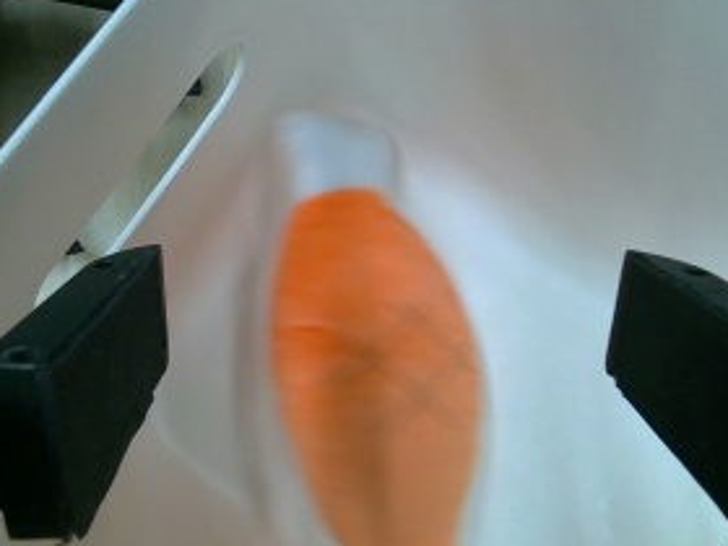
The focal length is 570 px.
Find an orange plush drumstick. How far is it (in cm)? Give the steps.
Location: (373, 341)
Edges: (274, 367), (477, 367)
Size in the image = 477 − 274 = 203 px
True size ≈ 8.3 cm
Distance = focal length × true size / size in the image = 570 × 8.3 / 203 = 23.3 cm
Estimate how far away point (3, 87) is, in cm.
24.8
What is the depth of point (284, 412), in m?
0.224
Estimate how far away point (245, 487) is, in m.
0.224
